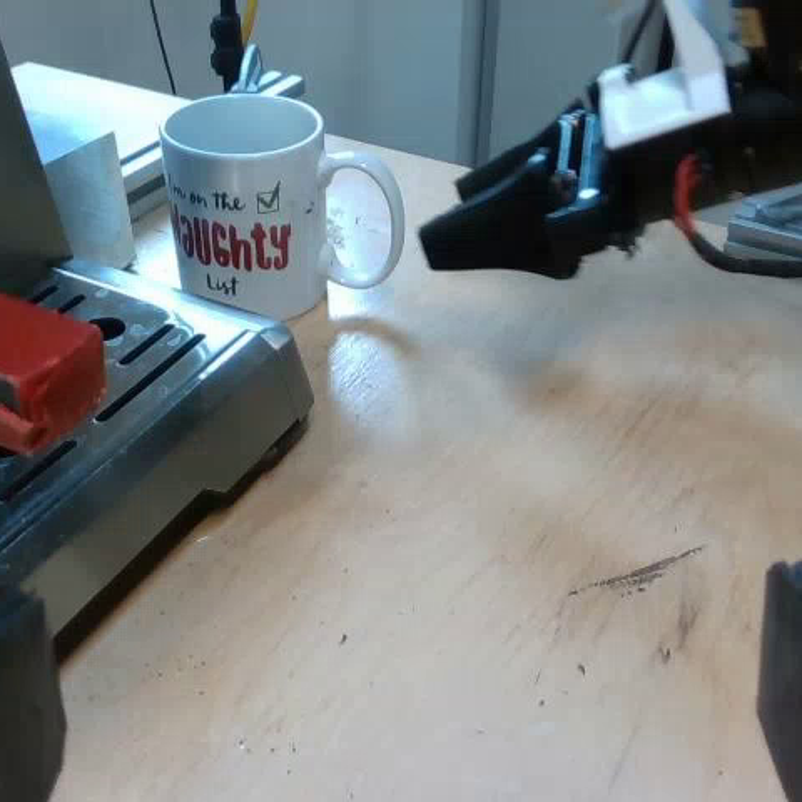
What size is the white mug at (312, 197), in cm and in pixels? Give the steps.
True size: about 11.2 cm
Opposite edges: (173, 218), (396, 186)
Size in the image = sqrt((396 - 173)^2 + (218 - 186)^2) = 225 px
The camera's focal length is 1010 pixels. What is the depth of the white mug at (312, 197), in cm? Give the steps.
Distance from the camera = focal length * true size / size in the image = 1010 * 11.2 / 225 = 50.3 cm
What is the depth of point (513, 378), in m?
0.499
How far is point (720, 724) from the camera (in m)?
0.341
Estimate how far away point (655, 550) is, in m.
0.405
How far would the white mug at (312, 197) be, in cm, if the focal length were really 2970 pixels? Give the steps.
Distance from the camera = focal length * true size / size in the image = 2970 * 11.2 / 225 = 147.8 cm
